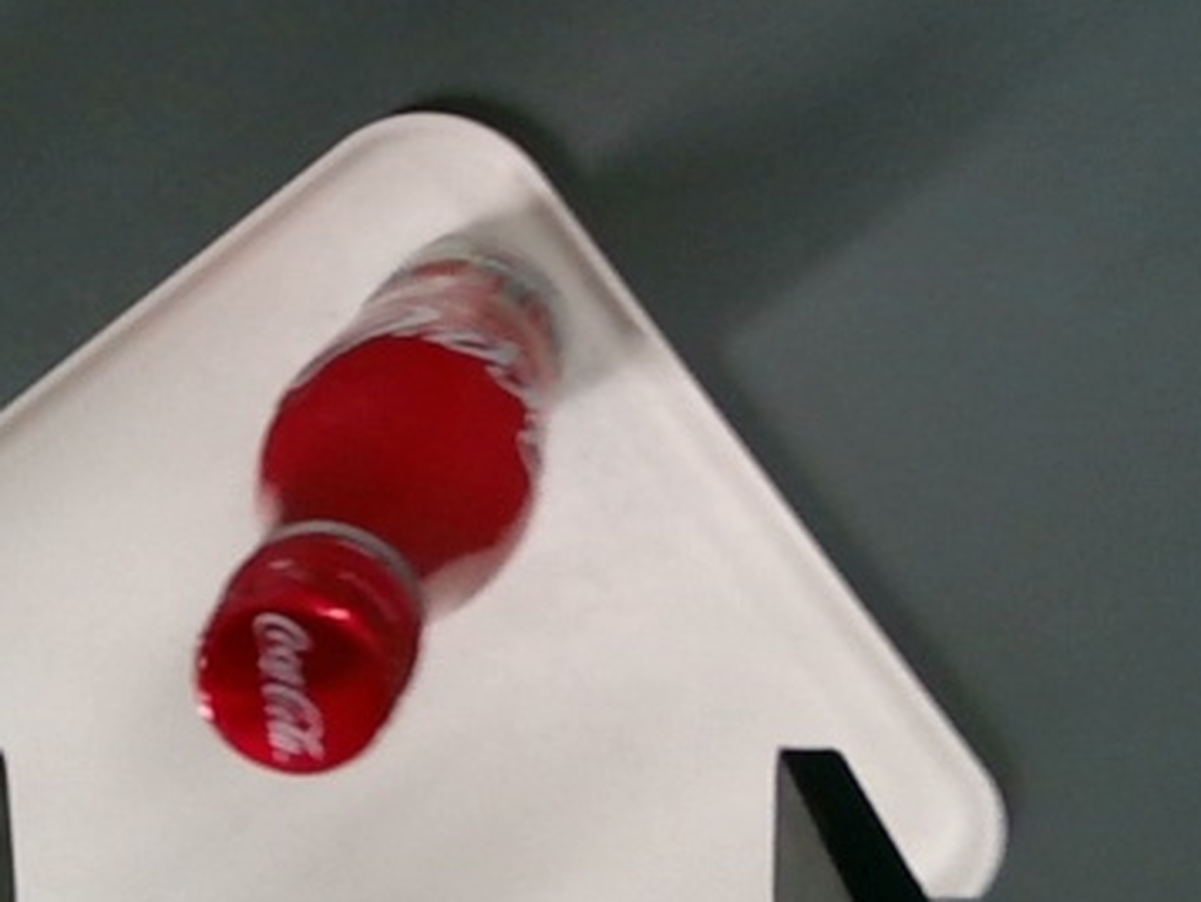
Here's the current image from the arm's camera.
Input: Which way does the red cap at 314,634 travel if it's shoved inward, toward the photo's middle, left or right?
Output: right
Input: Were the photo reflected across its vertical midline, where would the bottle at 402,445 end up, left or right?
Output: right
